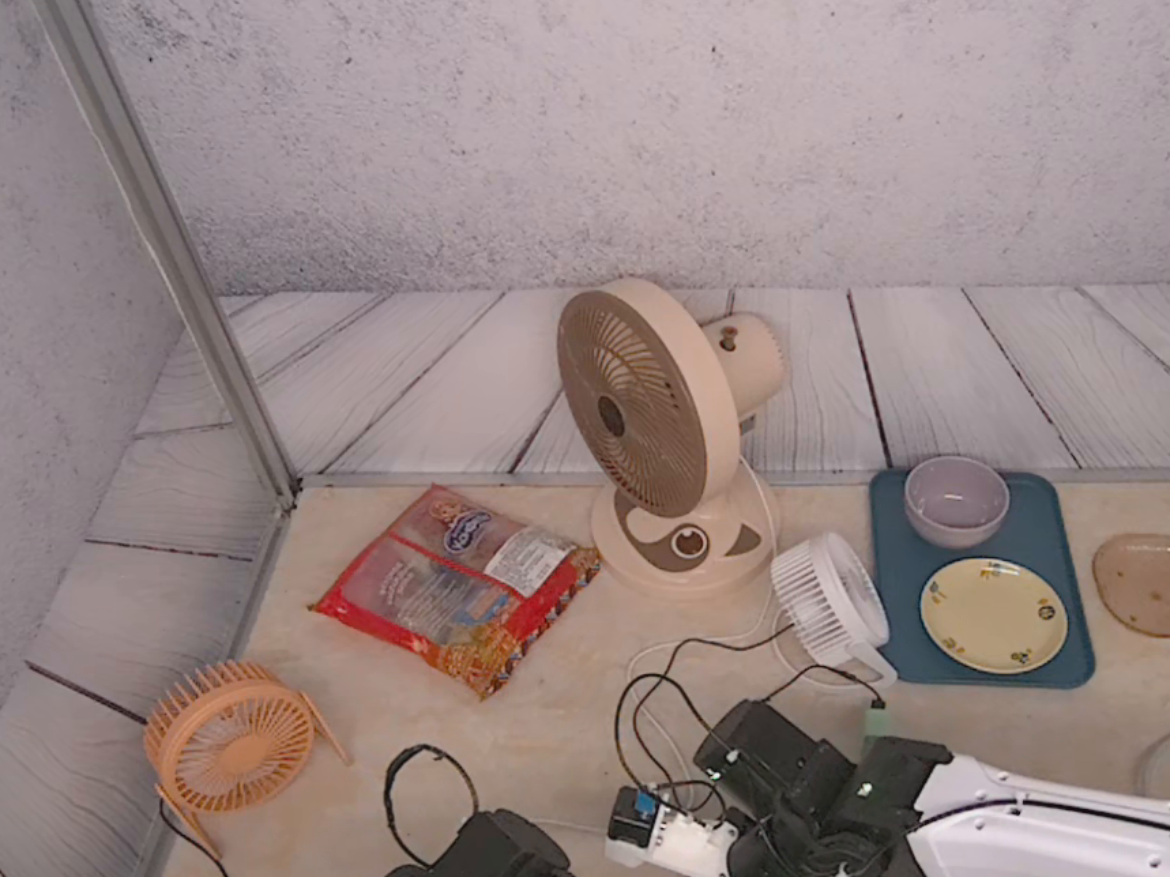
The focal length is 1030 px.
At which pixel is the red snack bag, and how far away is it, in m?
(469, 590), 1.073 m
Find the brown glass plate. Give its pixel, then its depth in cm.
(1159, 586), 112.9 cm
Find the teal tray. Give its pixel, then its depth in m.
(1012, 609), 1.095 m
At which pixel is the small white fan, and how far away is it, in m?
(830, 595), 0.967 m
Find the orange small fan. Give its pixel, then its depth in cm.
(230, 734), 89.1 cm
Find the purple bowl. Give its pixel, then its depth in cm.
(954, 500), 116.7 cm
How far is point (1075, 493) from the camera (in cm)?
122.7
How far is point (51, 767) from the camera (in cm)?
84.0
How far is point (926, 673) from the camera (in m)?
1.028
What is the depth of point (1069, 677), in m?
1.041
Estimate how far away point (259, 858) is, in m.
0.923
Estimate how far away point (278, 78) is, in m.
0.914
